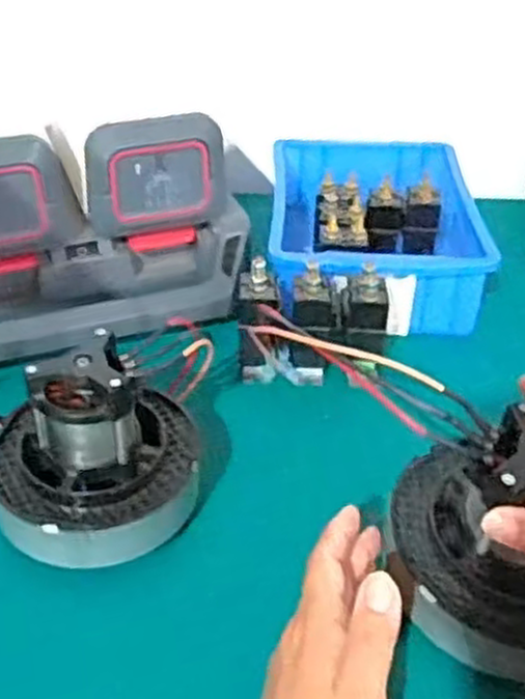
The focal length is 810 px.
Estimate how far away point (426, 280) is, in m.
0.700
